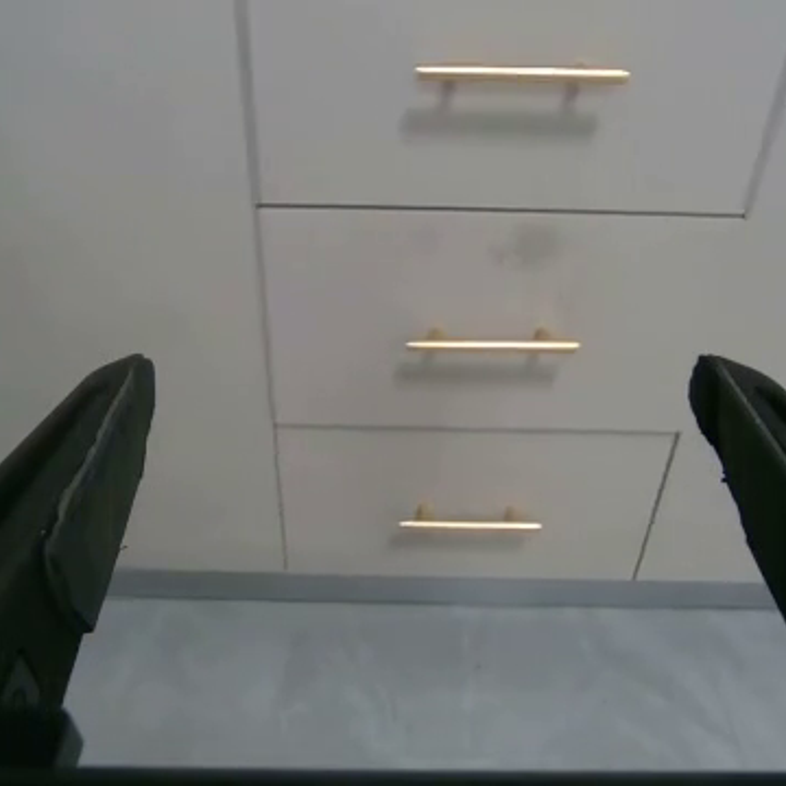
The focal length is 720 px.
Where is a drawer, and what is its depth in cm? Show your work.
Pixel: (374, 138)
Opposite edges: (256, 106), (771, 106)
Apparent size = 771 - 256 = 515 px
Actual size ≈ 38.6 cm
Distance = focal length × actual size / apparent size = 720 × 38.6 / 515 = 54.0 cm
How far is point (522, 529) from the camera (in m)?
0.795
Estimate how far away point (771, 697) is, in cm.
79.9
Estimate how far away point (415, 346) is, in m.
0.654
